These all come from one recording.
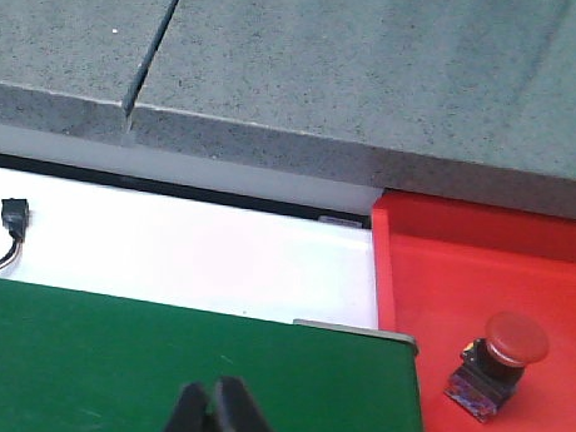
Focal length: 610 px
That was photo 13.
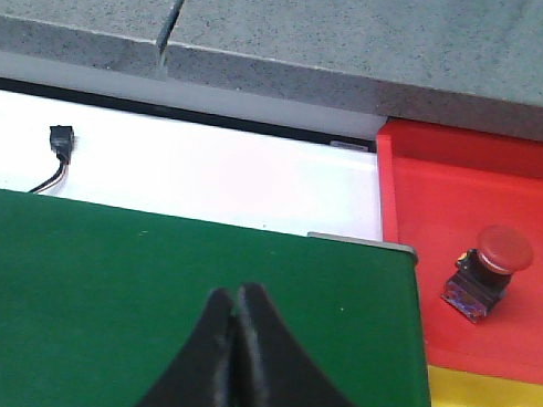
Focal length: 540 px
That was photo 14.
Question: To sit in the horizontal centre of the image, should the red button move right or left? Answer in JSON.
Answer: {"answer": "left"}

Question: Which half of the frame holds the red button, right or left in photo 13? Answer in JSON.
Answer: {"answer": "right"}

